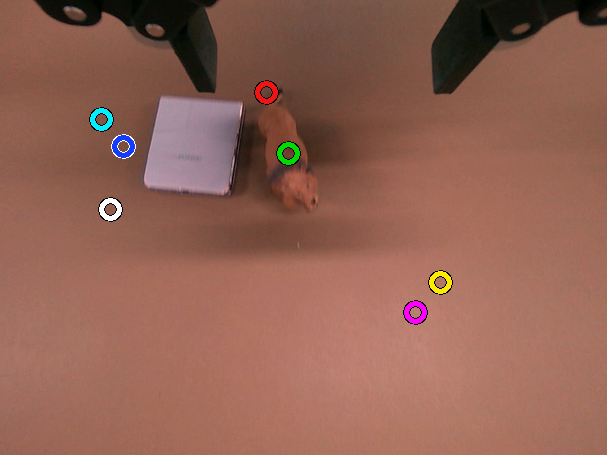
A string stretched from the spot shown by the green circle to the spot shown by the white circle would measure 17.2cm.
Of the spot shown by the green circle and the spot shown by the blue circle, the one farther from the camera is the spot shown by the blue circle.
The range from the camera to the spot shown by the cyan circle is 34.2cm.
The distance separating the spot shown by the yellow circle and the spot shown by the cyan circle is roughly 33.5cm.
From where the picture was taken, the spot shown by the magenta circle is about 28.6cm away.
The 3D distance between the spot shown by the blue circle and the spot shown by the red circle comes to 13.9cm.
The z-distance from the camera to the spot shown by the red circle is 33.7cm.
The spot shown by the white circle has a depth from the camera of 32.2cm.
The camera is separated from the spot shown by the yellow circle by 29.0cm.
